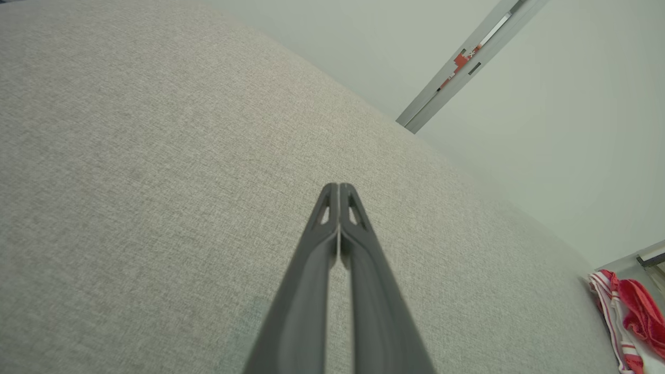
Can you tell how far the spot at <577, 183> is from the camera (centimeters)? approx. 77.0 centimeters
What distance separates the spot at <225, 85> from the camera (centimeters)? approx. 24.9 centimeters
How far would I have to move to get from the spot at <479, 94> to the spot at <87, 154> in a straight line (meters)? approx. 0.777 meters
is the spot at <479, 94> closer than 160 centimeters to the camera yes
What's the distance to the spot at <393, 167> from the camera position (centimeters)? approx. 31.8 centimeters
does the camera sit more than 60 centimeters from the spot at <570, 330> no
